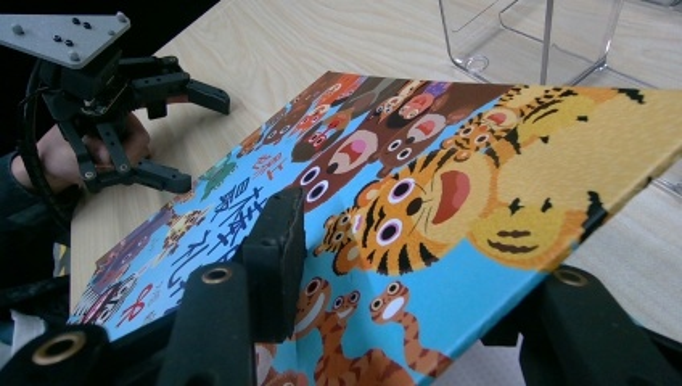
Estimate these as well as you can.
(1) Depth ordering question: the spot at pixel x=113, y=205 in front of the spot at pixel x=674, y=184 relative to the camera? Yes or no?
Solution: No.
(2) What's the depth of the spot at pixel x=538, y=261 in this frame?
Solution: Approx. 62 millimetres.
(3) Is the spot at pixel x=346, y=348 nearer the camera than the spot at pixel x=277, y=76, or is it the reverse?
Solution: The spot at pixel x=346, y=348.
(4) In this picture, how far from the camera is the spot at pixel x=661, y=317?
Solution: Approx. 143 millimetres.
(5) Compute the depth of the spot at pixel x=597, y=254 in camera coordinates.
Solution: Approx. 162 millimetres.
